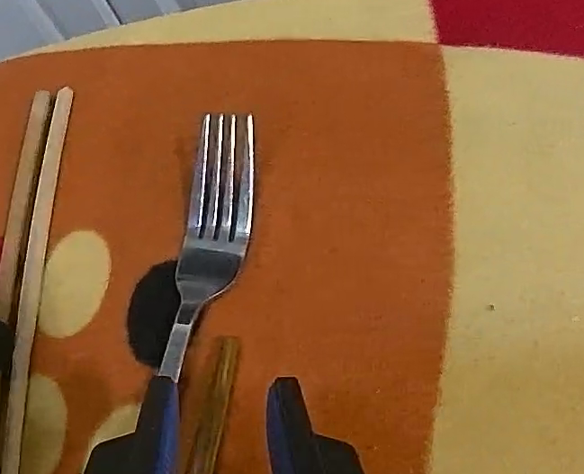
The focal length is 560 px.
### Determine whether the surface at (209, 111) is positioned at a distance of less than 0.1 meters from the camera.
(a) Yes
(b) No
b

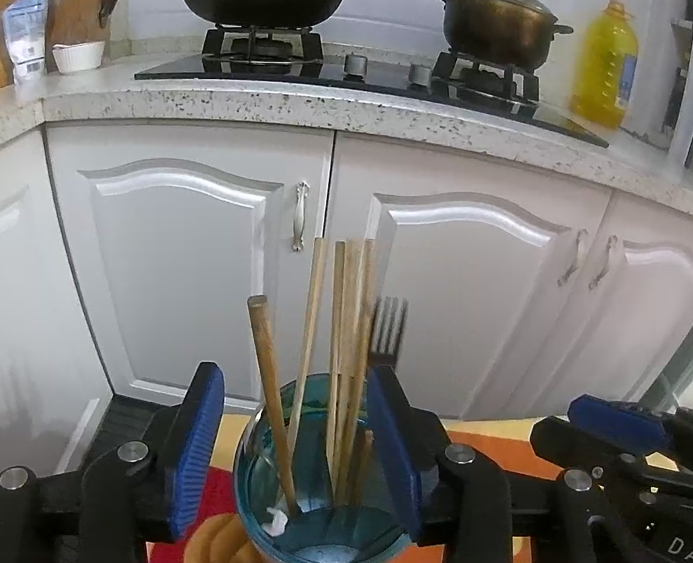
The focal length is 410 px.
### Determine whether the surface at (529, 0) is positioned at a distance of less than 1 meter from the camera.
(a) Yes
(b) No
a

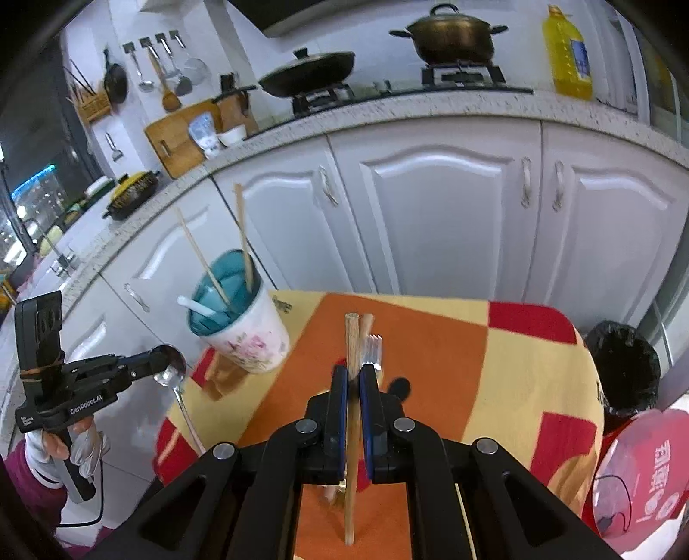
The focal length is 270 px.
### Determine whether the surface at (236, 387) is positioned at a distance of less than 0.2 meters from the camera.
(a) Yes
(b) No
b

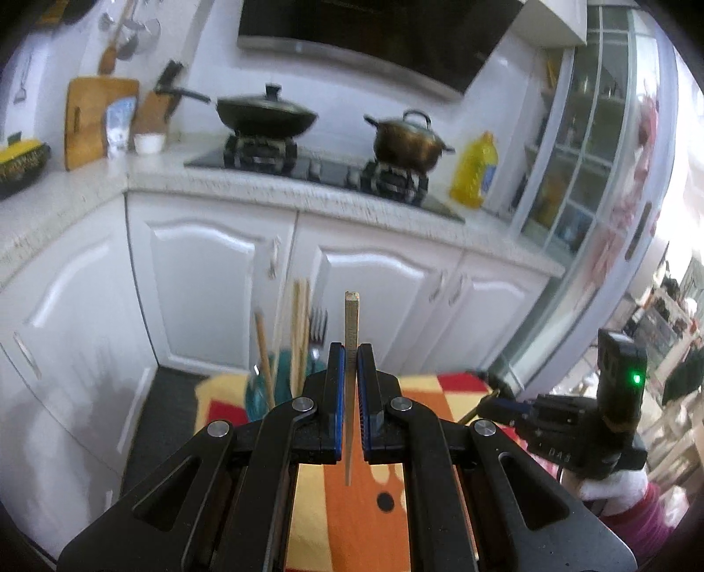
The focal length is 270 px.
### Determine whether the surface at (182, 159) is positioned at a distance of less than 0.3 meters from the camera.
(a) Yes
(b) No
b

